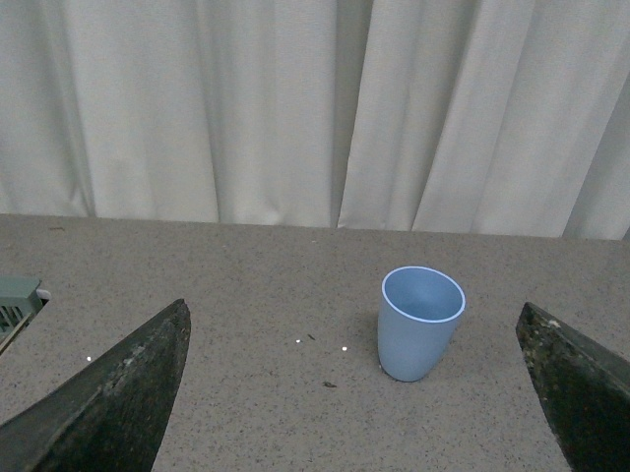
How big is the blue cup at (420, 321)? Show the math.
Real size ~ 11.6 cm
Endpoints: (414, 381), (426, 267)
Apparent size = sqrt((426 - 414)**2 + (381 - 267)**2) = 115 px
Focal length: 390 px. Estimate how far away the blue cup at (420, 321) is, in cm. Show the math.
Distance from the camera = focal length * real size / apparent size = 390 * 11.6 / 115 = 39.3 cm
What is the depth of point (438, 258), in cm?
60.3
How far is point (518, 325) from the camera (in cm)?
10.1
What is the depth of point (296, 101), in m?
0.542
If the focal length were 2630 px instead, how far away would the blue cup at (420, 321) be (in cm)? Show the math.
Distance from the camera = focal length * real size / apparent size = 2630 * 11.6 / 115 = 265.3 cm
